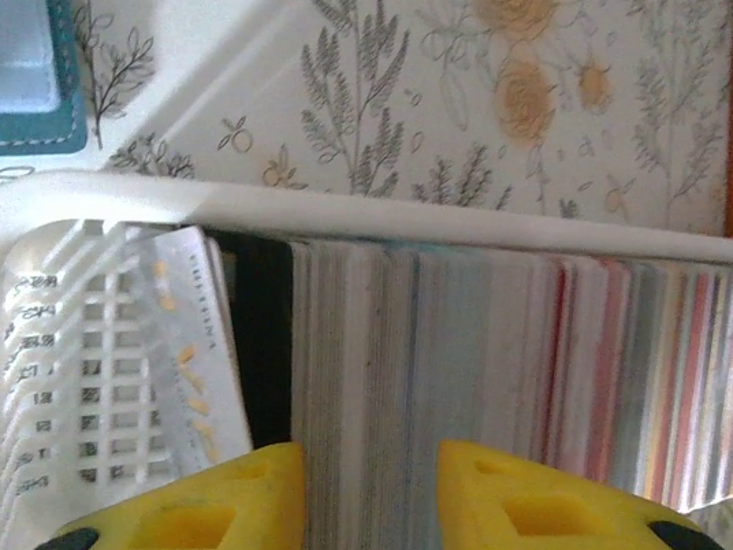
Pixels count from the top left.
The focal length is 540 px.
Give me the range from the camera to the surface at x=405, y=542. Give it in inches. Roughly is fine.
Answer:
5 in
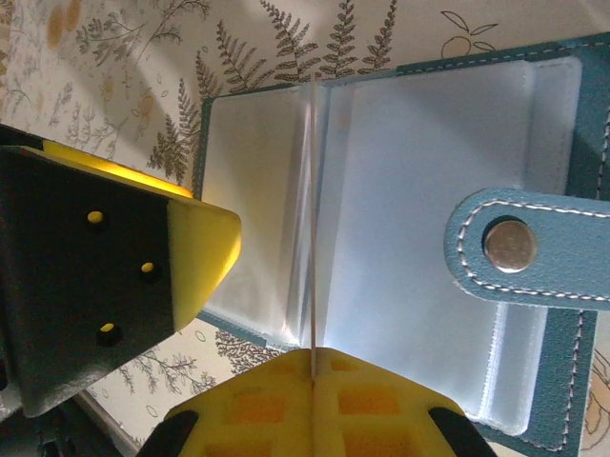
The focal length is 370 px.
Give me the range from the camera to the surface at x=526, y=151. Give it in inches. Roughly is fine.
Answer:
4 in
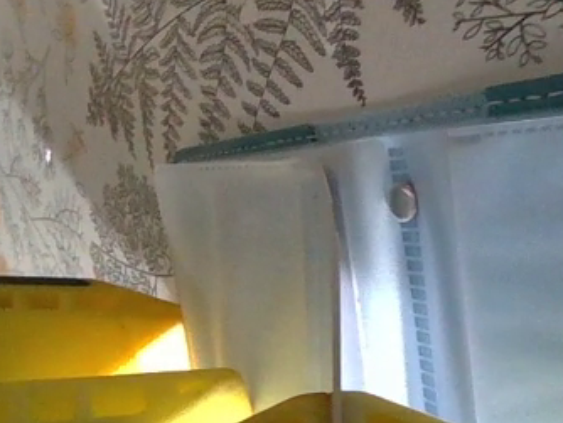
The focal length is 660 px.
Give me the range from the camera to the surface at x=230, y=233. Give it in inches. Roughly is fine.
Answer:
6 in
